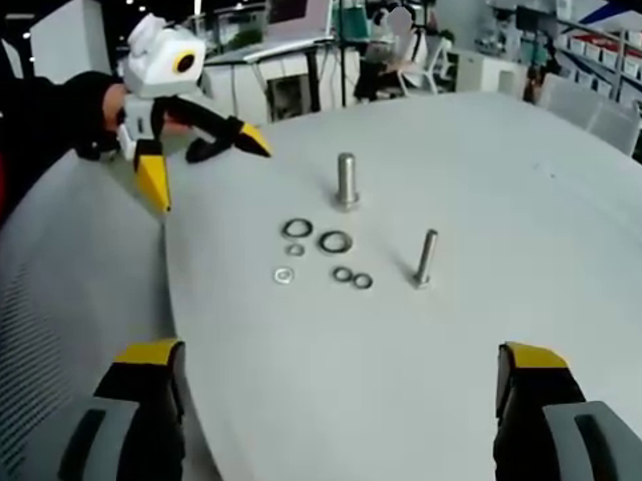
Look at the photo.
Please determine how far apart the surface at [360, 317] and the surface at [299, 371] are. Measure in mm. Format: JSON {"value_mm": 67}
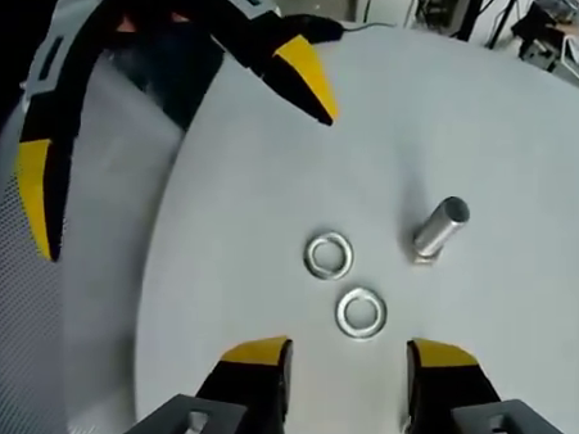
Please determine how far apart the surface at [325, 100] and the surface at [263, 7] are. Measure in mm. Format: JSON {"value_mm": 73}
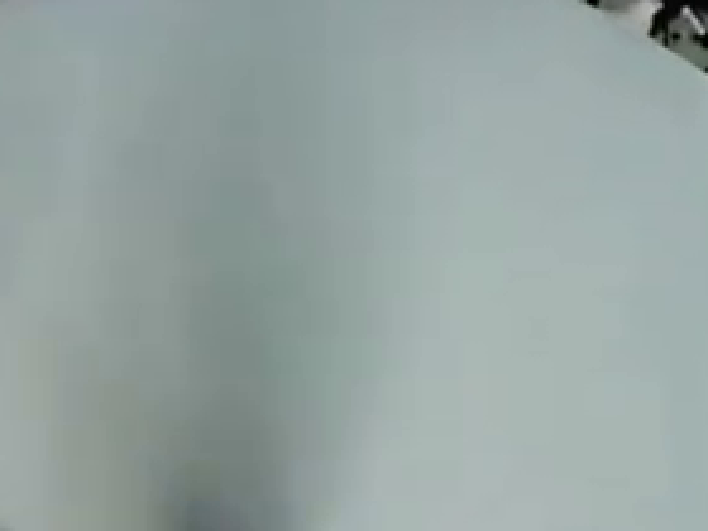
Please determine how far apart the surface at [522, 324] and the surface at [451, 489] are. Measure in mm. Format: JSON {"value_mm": 63}
